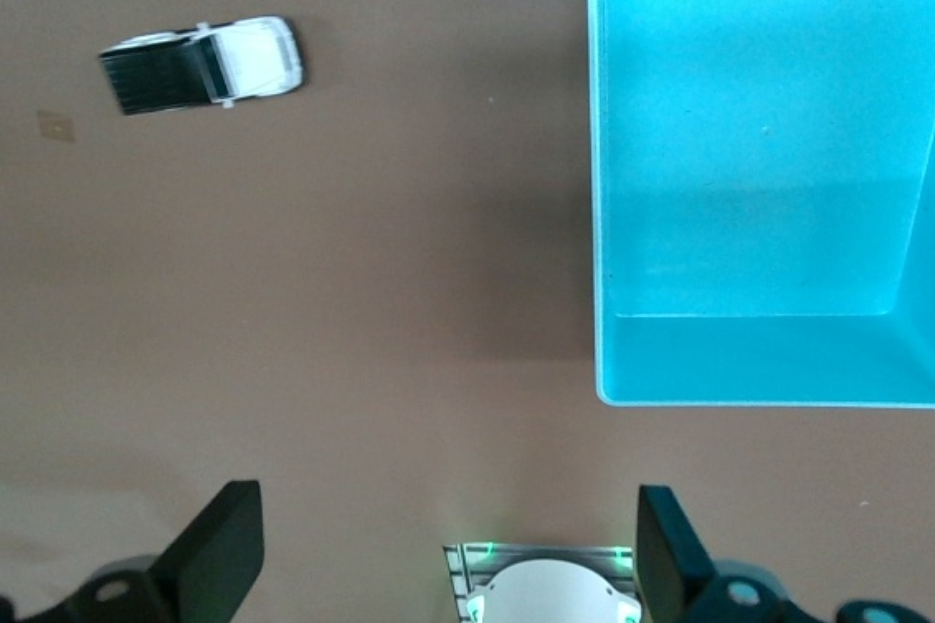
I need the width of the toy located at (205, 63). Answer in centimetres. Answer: Approximately 5 cm
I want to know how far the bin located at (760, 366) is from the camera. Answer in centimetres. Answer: Approximately 45 cm
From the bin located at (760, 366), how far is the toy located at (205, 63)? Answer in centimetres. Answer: Approximately 44 cm
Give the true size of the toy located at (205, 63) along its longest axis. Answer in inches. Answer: Approximately 6 in
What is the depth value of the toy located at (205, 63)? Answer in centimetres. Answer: Approximately 44 cm
